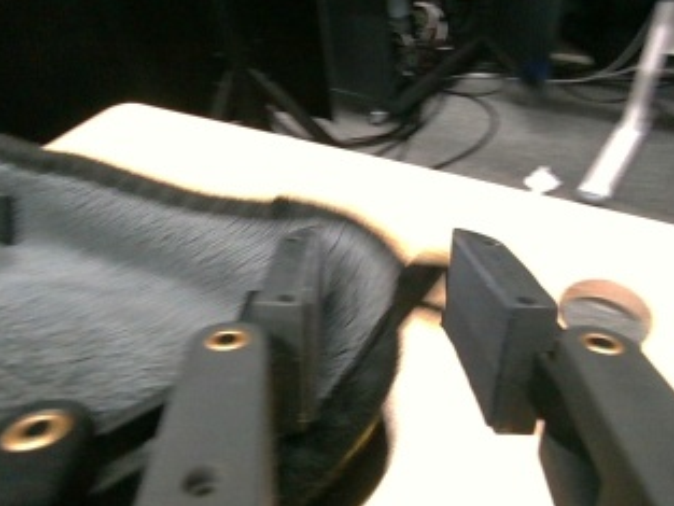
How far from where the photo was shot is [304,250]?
94mm

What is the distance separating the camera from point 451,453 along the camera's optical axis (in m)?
0.211

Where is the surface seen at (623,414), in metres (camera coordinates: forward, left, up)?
(0.055, -0.034, -0.019)

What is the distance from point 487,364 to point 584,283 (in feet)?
0.705

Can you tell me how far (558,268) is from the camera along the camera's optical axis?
0.274m

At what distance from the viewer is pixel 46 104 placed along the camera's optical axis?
1094mm

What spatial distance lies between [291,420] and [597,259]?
25.6cm

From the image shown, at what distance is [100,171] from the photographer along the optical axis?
0.178 metres

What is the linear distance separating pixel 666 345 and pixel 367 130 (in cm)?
145.9

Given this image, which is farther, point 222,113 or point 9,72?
point 222,113

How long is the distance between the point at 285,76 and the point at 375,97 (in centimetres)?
29.6

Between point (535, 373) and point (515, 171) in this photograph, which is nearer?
point (535, 373)

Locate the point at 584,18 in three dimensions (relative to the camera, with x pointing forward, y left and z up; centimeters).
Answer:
(156.8, -84.8, 80.4)

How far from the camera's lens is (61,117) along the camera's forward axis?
112.7 centimetres

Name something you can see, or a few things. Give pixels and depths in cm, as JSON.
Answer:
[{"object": "small round disc", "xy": [604, 306], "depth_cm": 25.0}]

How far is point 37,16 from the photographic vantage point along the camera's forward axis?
1019mm

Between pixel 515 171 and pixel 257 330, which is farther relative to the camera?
pixel 515 171

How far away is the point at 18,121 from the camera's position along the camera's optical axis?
3.492 feet
